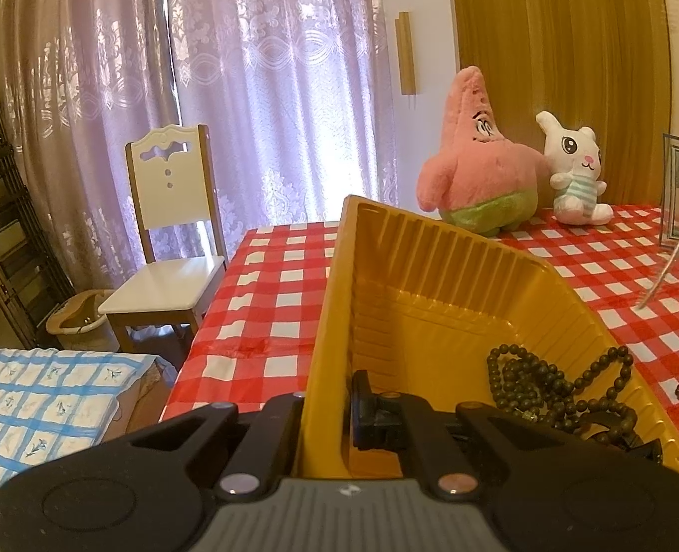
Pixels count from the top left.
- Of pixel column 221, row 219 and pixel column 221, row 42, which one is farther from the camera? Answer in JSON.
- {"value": "pixel column 221, row 219"}
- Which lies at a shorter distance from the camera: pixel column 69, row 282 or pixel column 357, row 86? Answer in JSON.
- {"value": "pixel column 357, row 86"}
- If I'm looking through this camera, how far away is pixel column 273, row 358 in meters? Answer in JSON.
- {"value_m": 0.30}
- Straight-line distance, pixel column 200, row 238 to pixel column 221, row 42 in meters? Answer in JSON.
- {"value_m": 0.78}
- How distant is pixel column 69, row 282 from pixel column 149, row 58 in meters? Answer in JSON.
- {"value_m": 1.21}
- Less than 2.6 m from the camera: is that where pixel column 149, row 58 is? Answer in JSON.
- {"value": true}
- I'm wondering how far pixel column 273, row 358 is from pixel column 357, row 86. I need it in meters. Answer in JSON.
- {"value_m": 1.18}
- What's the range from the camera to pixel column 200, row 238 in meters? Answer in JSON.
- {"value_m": 1.42}
